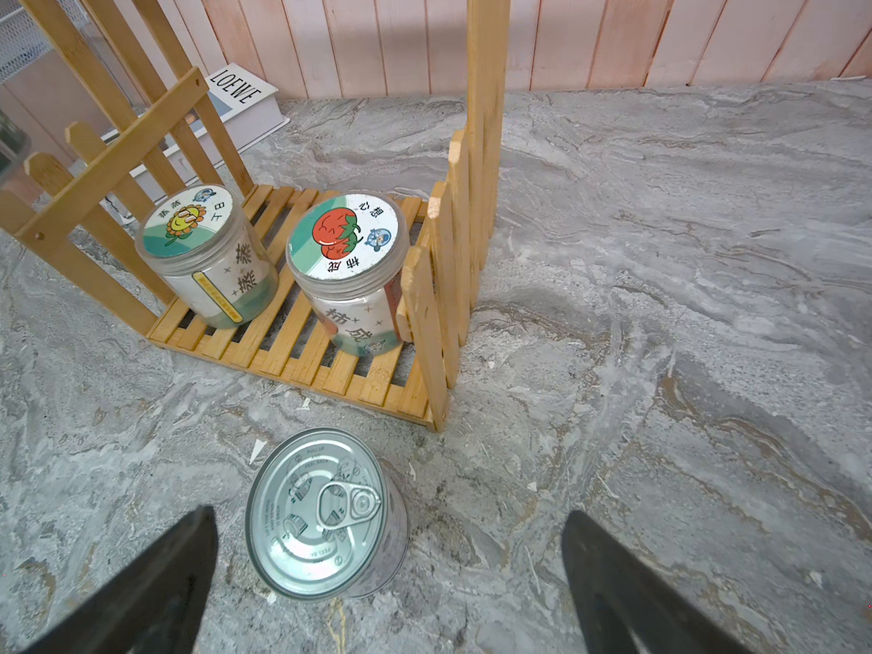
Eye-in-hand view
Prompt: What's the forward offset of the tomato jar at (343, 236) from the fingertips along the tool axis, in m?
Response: Roughly 0.184 m.

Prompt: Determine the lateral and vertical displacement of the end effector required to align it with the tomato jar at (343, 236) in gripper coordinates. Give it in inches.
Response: Left 1.3 in / up 0.9 in.

